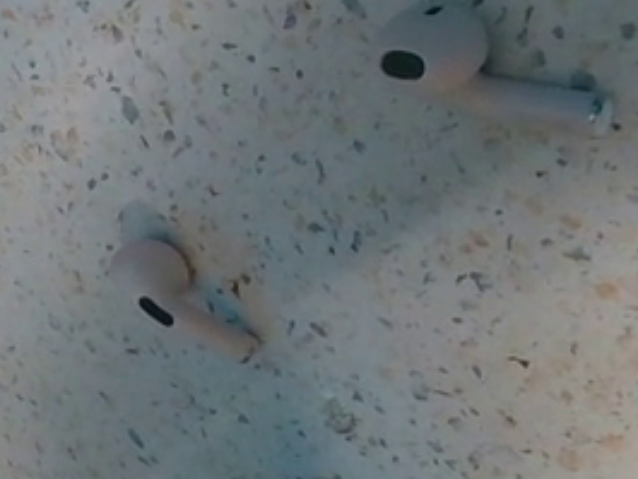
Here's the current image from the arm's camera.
Now determine: the spot at pixel 176,314 or the spot at pixel 316,56, which is farther from the camera? Looks like the spot at pixel 176,314.
How much farther into the scene does the spot at pixel 87,123 lie than the spot at pixel 624,169? I'd say 5.4cm.
Please report the distance between the lens and the spot at pixel 550,15. It's 12.9cm away.
how far is the spot at pixel 446,179 from the spot at pixel 624,169 in real life About 2.7cm apart.
Give an estimate of the distance between the spot at pixel 176,314 and the spot at pixel 316,56. It comes to 5.7cm.
Please determine how far apart the spot at pixel 80,217 and the spot at pixel 550,15 are. Somewhere around 11.1cm.
Compare the depth of the spot at pixel 446,179 and the spot at pixel 80,217. Which is farther? The spot at pixel 80,217, it's more distant.
